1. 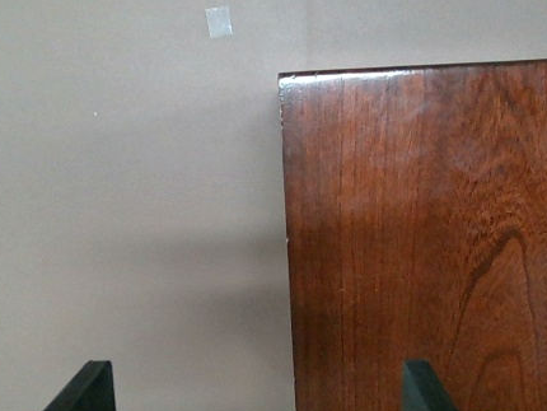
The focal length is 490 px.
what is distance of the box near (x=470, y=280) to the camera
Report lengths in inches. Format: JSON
{"answer_in": 13.6}
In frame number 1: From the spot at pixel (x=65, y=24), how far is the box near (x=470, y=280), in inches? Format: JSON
{"answer_in": 18.5}
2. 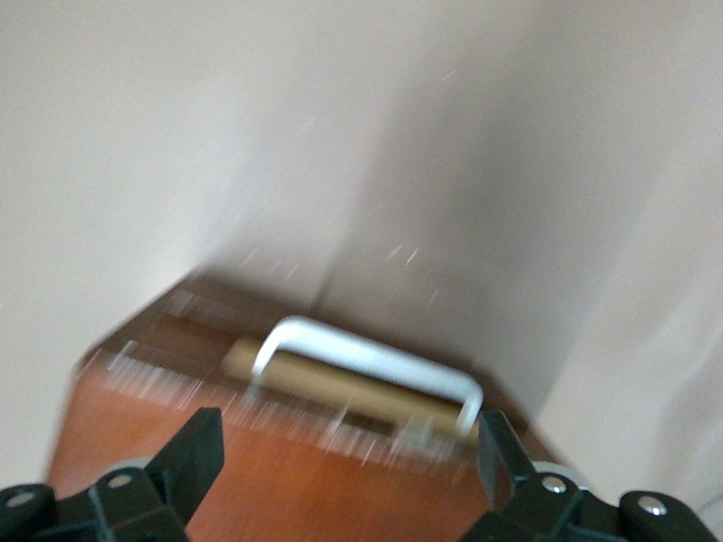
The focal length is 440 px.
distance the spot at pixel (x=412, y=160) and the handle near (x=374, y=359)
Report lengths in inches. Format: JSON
{"answer_in": 8.0}
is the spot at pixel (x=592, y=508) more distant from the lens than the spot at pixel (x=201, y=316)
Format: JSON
{"answer": false}
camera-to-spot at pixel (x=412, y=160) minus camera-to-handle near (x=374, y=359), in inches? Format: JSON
{"answer_in": 3.5}
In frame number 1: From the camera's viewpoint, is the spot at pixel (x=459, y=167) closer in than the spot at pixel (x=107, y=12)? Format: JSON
{"answer": true}
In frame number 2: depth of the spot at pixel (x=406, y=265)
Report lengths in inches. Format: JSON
{"answer_in": 17.9}
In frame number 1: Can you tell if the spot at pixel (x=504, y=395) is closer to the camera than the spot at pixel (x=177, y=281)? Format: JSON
{"answer": true}
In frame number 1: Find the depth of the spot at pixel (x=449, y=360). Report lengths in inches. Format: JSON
{"answer_in": 13.9}
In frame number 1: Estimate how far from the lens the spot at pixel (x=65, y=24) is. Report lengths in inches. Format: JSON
{"answer_in": 20.5}
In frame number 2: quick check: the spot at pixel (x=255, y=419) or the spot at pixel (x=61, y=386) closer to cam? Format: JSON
{"answer": "spot at pixel (x=255, y=419)"}
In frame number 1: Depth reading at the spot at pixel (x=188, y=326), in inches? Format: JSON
{"answer_in": 22.8}
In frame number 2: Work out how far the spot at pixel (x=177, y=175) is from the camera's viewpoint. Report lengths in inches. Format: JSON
{"answer_in": 16.3}
